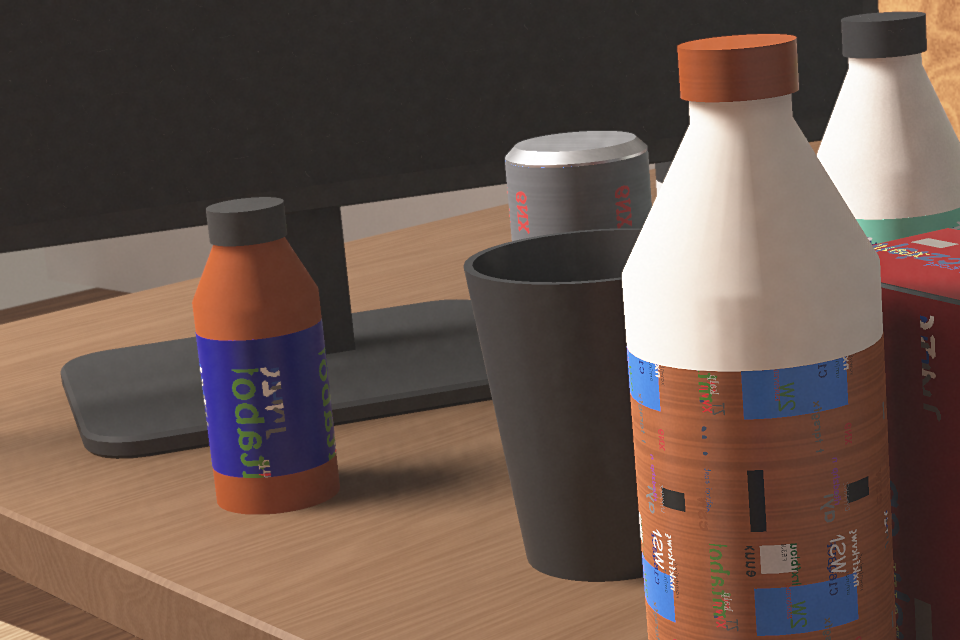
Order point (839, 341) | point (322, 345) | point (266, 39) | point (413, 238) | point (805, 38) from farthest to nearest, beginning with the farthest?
1. point (413, 238)
2. point (805, 38)
3. point (266, 39)
4. point (322, 345)
5. point (839, 341)

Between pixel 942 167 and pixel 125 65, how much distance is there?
0.382 m

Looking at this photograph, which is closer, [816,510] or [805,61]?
[816,510]

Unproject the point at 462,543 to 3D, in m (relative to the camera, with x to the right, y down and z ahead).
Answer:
(-0.006, 0.081, 0.734)

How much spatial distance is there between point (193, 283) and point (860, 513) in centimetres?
75.2

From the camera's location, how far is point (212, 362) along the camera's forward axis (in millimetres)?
778

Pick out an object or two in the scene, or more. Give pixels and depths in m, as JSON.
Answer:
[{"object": "bottle", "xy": [263, 365], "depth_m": 0.771}, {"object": "cup", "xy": [563, 396], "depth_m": 0.663}]

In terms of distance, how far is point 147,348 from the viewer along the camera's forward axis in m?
1.024

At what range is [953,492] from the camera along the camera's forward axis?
53.9 cm

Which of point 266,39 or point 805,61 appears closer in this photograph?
point 266,39

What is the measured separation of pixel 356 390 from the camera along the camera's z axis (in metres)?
0.911

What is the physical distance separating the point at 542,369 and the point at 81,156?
0.337 m

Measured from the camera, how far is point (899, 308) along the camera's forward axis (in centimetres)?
54.4

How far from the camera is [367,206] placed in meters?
4.717

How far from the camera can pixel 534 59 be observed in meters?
0.968

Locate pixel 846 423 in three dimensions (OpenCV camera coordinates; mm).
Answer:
(92, 26, 510)

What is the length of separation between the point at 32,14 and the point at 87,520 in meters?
0.241

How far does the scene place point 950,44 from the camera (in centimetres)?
144.7
